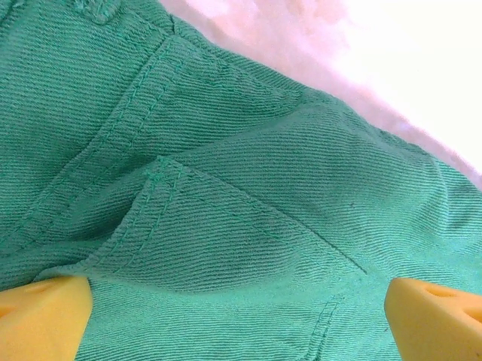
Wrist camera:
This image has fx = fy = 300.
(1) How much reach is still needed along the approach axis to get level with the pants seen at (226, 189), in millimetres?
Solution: Estimated 22 mm.
